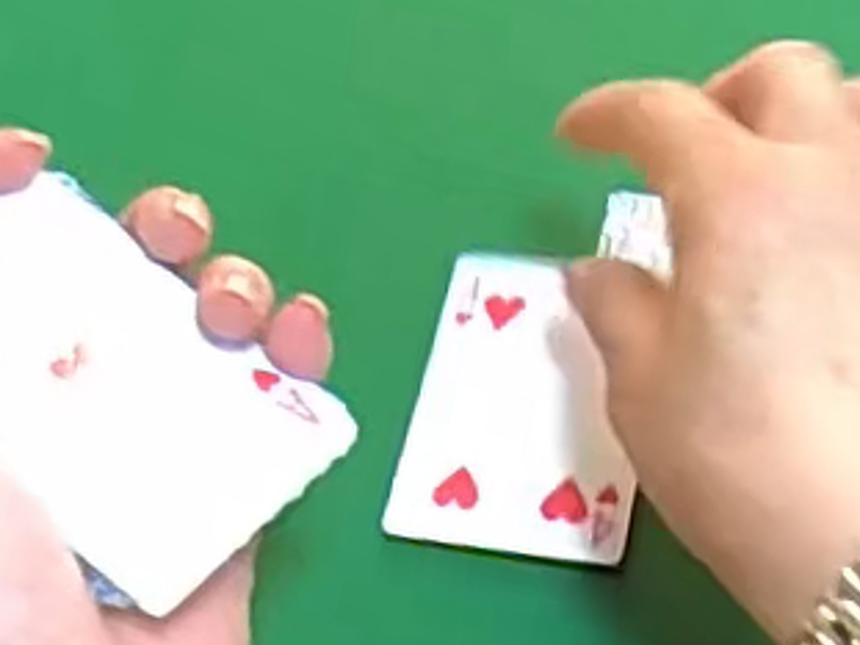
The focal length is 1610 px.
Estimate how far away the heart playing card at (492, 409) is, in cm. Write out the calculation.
Opposite edges: (508, 256), (508, 555)
Physical span ≈ 7.4 cm
Apparent span = 555 - 256 = 299 px
Depth = focal length * physical span / apparent span = 1610 * 7.4 / 299 = 39.8 cm
